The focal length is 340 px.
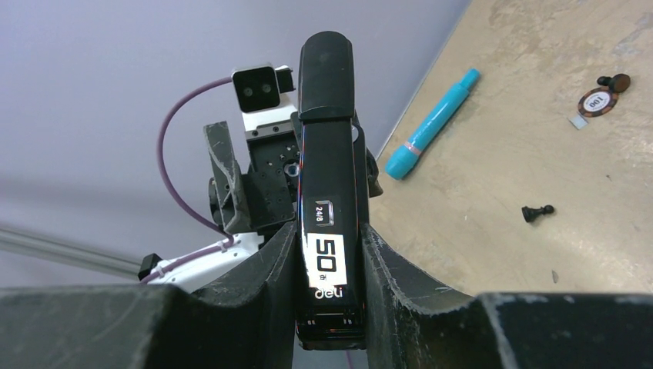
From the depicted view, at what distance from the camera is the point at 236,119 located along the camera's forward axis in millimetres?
673

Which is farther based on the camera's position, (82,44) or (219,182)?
(82,44)

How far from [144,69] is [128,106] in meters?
0.072

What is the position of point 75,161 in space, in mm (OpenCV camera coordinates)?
(-466, -51, 599)

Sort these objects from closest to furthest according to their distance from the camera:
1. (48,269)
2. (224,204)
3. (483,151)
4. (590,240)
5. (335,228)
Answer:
(335,228), (224,204), (590,240), (483,151), (48,269)

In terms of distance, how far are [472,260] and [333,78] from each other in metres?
0.393

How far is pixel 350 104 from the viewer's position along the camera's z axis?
14.8 cm

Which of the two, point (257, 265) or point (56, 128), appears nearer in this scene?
point (257, 265)

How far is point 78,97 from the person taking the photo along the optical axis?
56.6 cm

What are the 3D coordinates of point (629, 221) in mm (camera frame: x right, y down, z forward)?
(301, 32, 335)

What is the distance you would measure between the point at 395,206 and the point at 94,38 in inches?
23.31

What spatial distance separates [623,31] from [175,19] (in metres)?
0.664

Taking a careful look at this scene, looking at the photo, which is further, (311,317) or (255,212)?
(255,212)

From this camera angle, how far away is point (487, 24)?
2.019 feet

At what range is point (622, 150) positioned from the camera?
0.363m

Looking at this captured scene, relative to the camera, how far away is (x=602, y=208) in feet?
1.174

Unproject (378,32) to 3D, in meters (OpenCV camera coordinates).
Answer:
(0.097, -0.333, 0.706)

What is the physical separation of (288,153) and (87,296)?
306 mm

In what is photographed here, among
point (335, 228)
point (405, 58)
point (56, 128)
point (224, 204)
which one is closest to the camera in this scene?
point (335, 228)

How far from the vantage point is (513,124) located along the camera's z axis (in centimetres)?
49.0

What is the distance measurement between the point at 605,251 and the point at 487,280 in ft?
0.439

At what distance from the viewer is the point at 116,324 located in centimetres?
3.0

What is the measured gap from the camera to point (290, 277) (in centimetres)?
10.6
